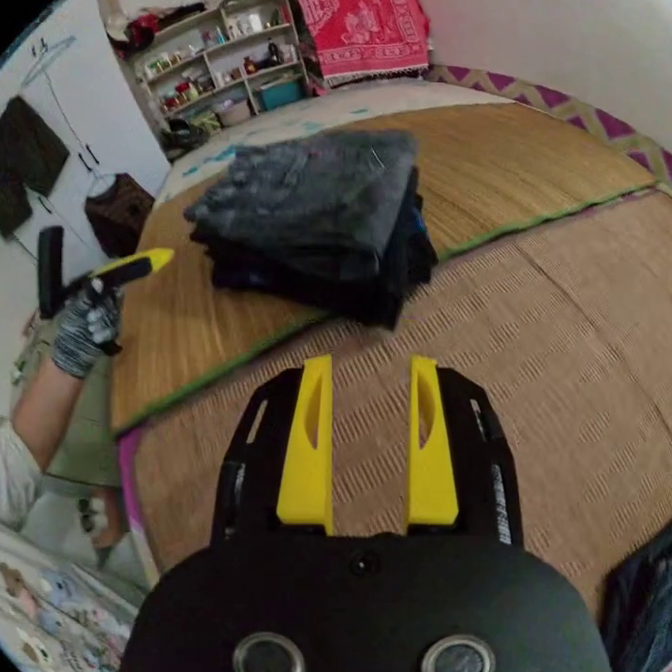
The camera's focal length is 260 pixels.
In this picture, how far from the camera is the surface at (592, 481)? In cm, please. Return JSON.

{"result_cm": 17.3}

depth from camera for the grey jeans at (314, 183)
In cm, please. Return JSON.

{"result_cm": 35.7}

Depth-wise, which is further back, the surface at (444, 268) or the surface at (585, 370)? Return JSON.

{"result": "surface at (444, 268)"}

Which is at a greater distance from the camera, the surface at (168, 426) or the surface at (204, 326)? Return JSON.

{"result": "surface at (204, 326)"}

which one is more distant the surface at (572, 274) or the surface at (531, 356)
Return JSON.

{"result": "surface at (572, 274)"}

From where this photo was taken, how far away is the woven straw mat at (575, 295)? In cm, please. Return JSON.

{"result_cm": 30.0}

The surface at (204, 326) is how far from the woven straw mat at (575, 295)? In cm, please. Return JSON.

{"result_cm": 59.9}

